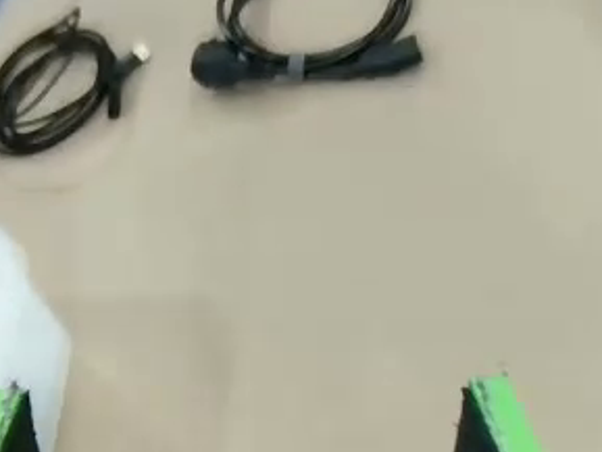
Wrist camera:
Prompt: Please identify which of pixel (7, 38) and pixel (165, 211) is nearest the camera.
A: pixel (7, 38) B: pixel (165, 211)
Response: B

Prompt: Depth-wise, which is further back, pixel (159, 144) or pixel (580, 167)?
A: pixel (159, 144) B: pixel (580, 167)
Response: A

Prompt: How far is pixel (365, 65) from me, looking through this camera?
A: 1034 mm B: 529 mm C: 2020 mm
Response: B

Prompt: Calculate the distance from pixel (159, 144) to pixel (580, 167).
A: 1353 mm B: 819 mm C: 300 mm D: 496 mm
Response: C

Prompt: Compute the depth of pixel (536, 115) in camera coordinates.
A: 479 mm B: 305 mm C: 194 mm
Response: A

Prompt: what is distance of pixel (419, 34) to the camera
A: 549 mm B: 262 mm C: 125 mm
Response: A

Prompt: how far apart pixel (419, 34) and pixel (536, 115)
A: 119 mm B: 61 mm
Response: A

